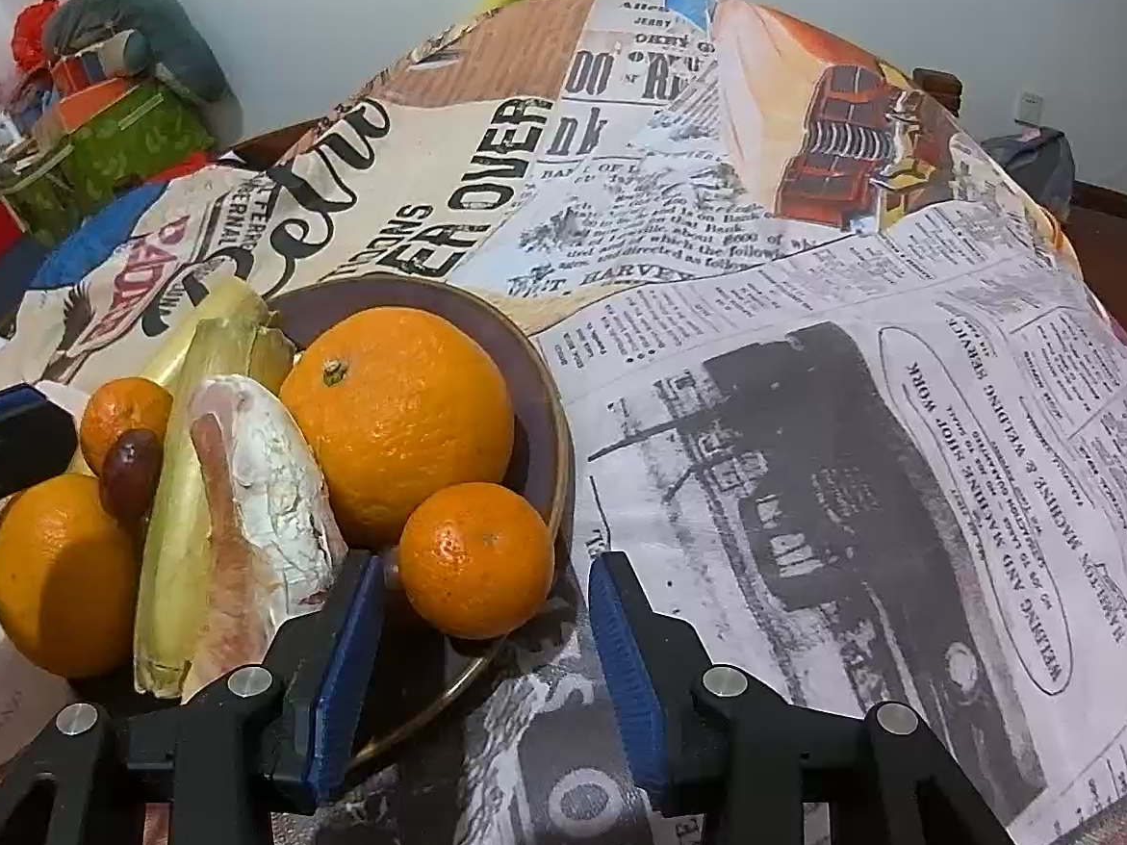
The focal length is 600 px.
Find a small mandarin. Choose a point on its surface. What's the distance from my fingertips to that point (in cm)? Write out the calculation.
Where the fingertips would meet: pixel (486, 590), depth ≈ 12.9 cm
Small mandarin: pixel (477, 560), depth ≈ 11.8 cm
Ahead = object depth − fingertip depth = 11.8 − 12.9 = -1.1 cm
Right of the fingertips ≈ -0.2 cm
Down from the fingertips ≈ -0.9 cm
Total distance = √(ahead² + right² + down²) = √((-1.1)² + (-0.2)² + (-0.9)²) = 1.4 cm
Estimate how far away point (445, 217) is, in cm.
34.2
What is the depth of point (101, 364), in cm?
27.1
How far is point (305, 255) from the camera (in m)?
0.34
